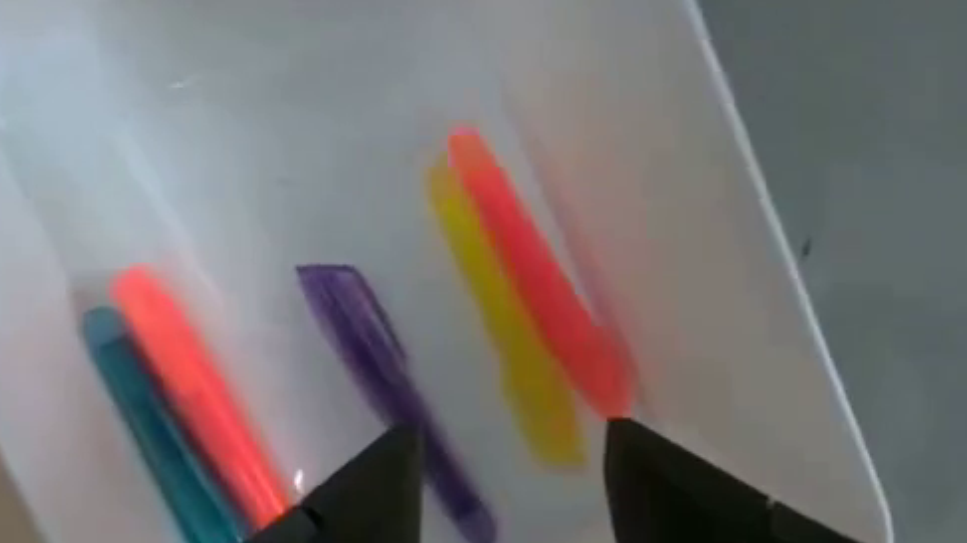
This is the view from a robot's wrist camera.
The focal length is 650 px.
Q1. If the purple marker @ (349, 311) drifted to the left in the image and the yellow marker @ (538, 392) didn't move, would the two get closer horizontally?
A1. no

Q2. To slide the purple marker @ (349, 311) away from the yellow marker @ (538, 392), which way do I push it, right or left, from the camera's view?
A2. left

